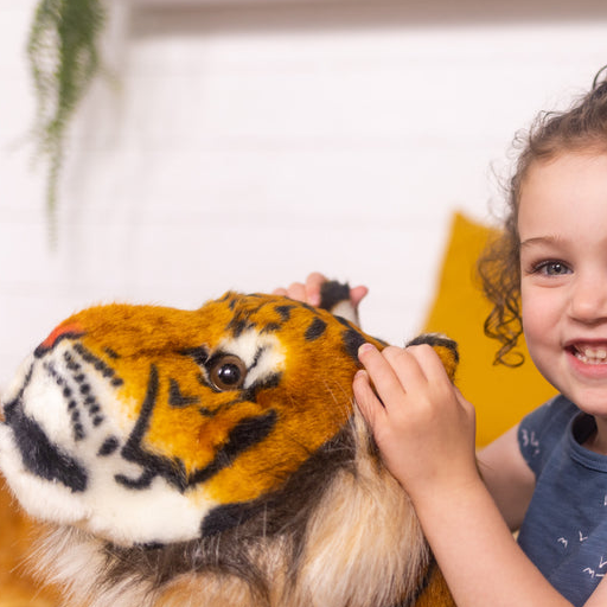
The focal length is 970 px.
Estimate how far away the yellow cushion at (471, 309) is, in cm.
134.3
